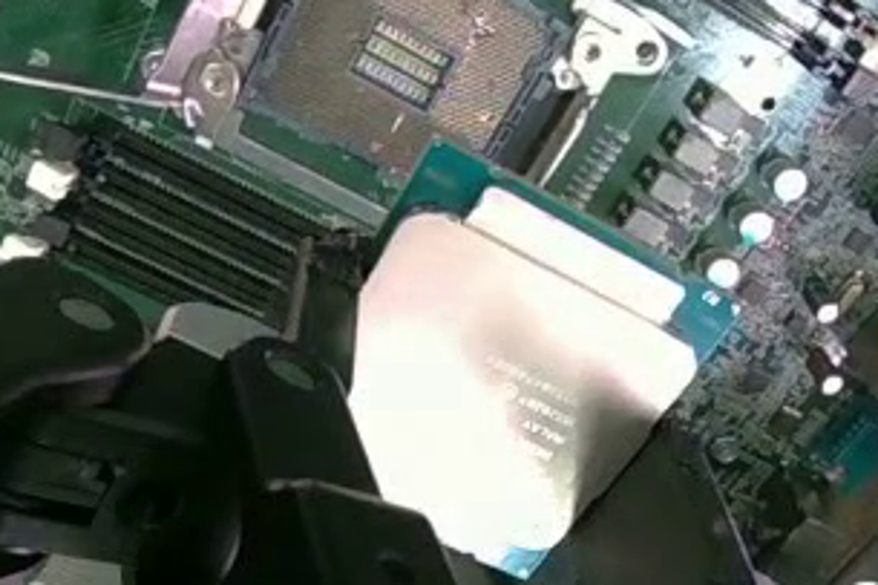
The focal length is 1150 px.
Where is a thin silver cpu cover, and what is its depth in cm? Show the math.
Location: (519, 361)
Endpoints: (362, 304), (635, 452)
Span in the image = √((635 - 362)² + (452 - 304)²) = 311 px
Real span ≈ 4.3 cm
Distance from the camera = focal length · real span / span in the image = 1150 · 4.3 / 311 = 15.9 cm
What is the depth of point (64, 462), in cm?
10.4
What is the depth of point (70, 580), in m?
0.219
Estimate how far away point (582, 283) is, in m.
0.145
